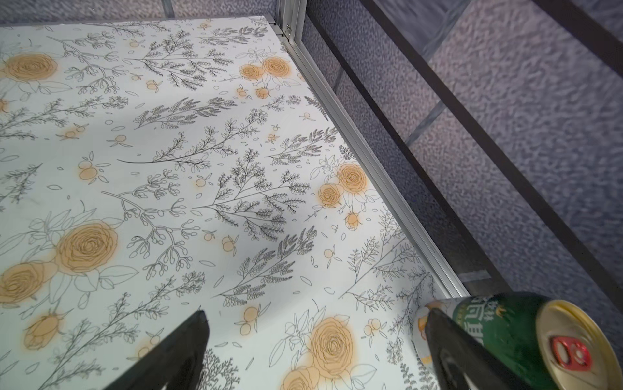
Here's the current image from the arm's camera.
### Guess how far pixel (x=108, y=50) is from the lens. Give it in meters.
Approximately 0.272 m.

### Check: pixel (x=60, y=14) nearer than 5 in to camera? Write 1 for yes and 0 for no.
0

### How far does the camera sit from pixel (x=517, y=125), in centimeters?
Approximately 20.1 cm.

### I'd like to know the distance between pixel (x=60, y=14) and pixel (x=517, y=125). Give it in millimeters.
Approximately 547 mm.

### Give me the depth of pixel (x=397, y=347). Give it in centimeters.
Approximately 20.8 cm.

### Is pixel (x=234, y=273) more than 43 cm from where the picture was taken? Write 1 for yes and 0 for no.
0

